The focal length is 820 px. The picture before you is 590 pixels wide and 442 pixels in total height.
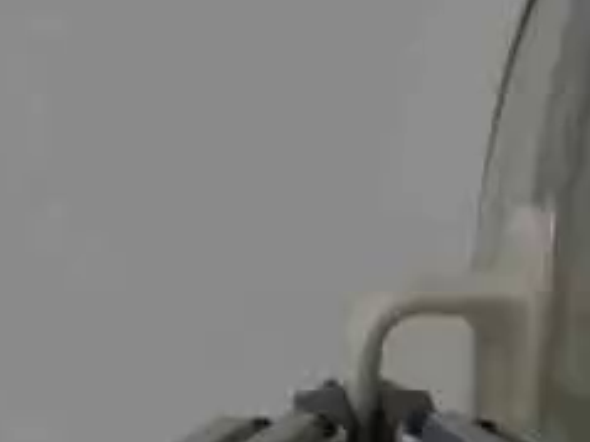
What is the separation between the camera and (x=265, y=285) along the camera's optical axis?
1.730 feet

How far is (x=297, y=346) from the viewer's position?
1.752 feet

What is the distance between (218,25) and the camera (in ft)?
1.625

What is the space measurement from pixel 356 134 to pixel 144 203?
0.464 feet

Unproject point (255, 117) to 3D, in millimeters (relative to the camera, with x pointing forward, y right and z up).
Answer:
(507, -24, 65)

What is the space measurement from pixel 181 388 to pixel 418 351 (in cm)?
15.8

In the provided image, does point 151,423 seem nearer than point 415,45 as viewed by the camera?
No

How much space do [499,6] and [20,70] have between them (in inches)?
11.62

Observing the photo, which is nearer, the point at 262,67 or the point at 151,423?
the point at 262,67

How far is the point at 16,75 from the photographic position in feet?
1.649

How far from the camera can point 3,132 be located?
0.512 m

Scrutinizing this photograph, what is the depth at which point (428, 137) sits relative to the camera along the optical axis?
19.88 inches

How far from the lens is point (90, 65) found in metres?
0.501

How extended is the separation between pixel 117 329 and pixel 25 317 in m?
0.060

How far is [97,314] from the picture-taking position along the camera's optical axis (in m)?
0.535

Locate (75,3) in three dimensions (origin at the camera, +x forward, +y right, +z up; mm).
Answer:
(492, -133, 132)

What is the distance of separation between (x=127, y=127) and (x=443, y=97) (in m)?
0.197

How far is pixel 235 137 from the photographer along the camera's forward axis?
1.673ft

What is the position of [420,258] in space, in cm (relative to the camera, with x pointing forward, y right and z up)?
(52.1, 8.1, -2.3)

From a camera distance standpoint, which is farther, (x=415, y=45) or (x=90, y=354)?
(x=90, y=354)

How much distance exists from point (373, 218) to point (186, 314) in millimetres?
137
